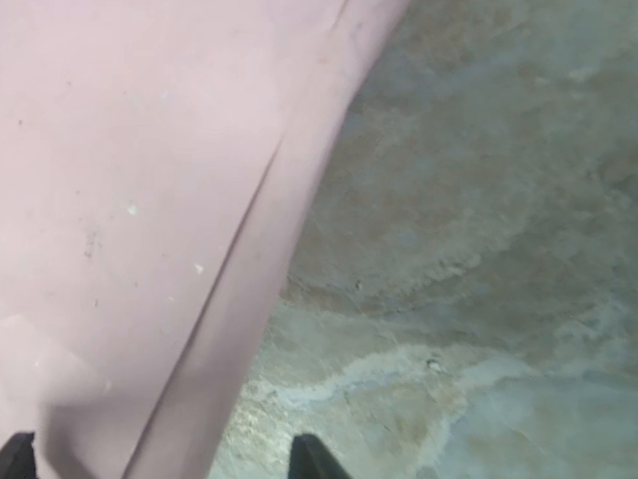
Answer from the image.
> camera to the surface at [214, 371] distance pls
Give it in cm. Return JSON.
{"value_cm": 9.1}
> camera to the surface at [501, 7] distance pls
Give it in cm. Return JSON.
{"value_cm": 16.4}
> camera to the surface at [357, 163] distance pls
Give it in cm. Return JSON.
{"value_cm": 16.8}
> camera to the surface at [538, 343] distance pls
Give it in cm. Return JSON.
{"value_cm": 17.4}
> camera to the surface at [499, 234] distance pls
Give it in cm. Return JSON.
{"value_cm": 17.1}
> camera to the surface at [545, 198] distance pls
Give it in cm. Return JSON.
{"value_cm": 17.0}
